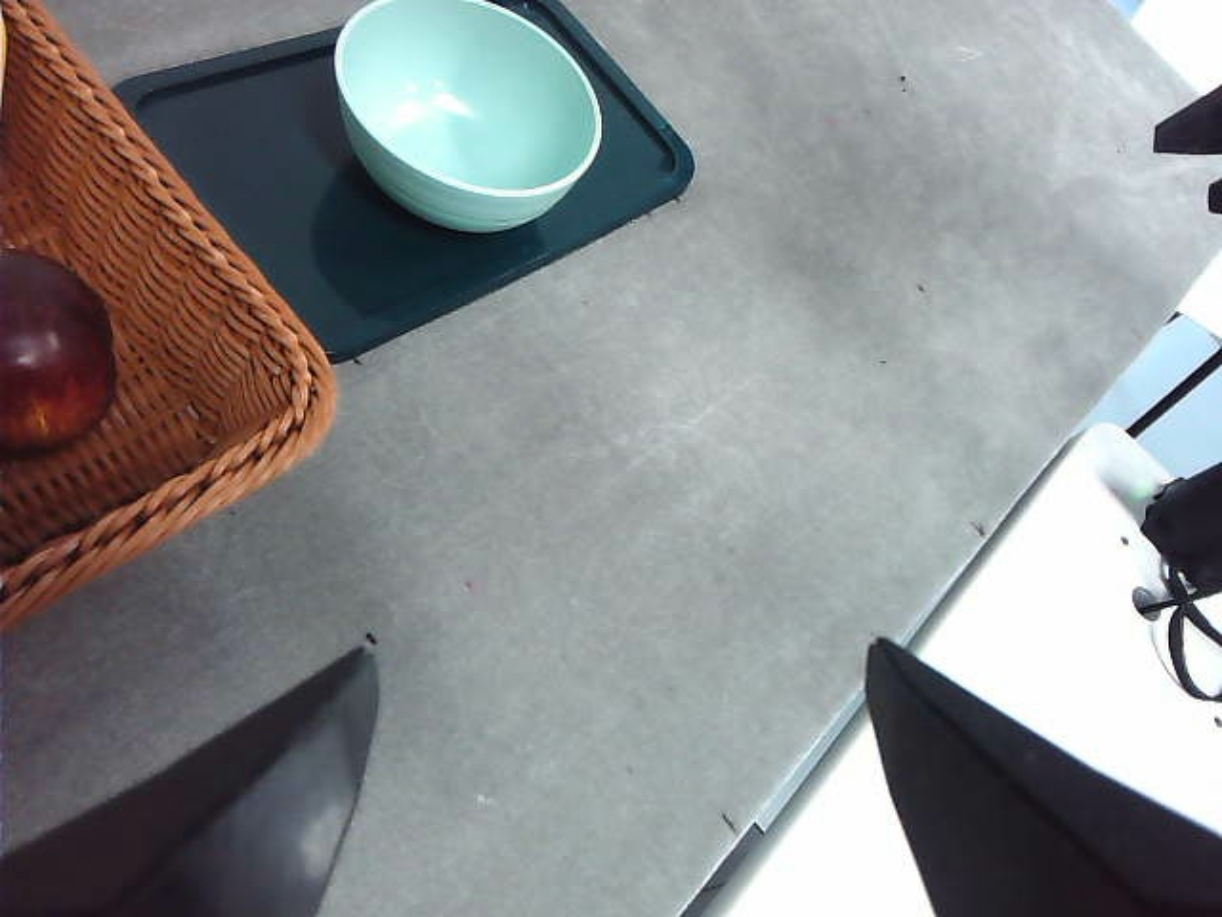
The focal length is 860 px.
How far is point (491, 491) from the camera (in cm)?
37.4
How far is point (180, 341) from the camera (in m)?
0.324
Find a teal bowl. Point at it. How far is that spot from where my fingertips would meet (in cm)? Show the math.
Where the fingertips would meet: at (632, 667), depth ≈ 12.3 cm
Teal bowl: at (472, 119), depth ≈ 45.3 cm
Forward = object depth − fingertip depth = 45.3 − 12.3 = 33.0 cm
Right of the fingertips ≈ -8.1 cm
Down from the fingertips ≈ -20.7 cm
Distance = √(forward² + right² + down²) = √(33.0² + (-8.1)² + (-20.7)²) = 39.8 cm
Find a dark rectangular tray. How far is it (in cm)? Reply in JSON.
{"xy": [249, 125], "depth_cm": 40.7}
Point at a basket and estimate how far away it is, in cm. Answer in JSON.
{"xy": [226, 383], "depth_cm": 31.9}
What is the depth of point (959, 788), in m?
0.094
